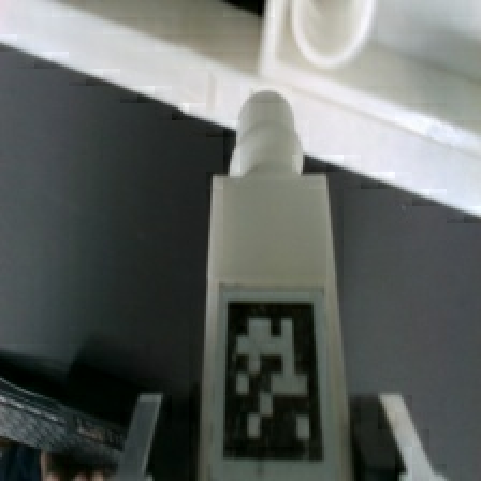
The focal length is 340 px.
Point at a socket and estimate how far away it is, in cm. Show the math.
Location: (323, 26)
Opposite edges: (293, 34), (366, 34)
Span in the image = 366 - 293 = 73 px
True span ~ 3.1 cm
Depth = focal length * true span / span in the image = 340 * 3.1 / 73 = 14.4 cm
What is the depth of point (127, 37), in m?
0.157
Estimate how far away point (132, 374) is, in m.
0.386
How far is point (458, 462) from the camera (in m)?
0.381
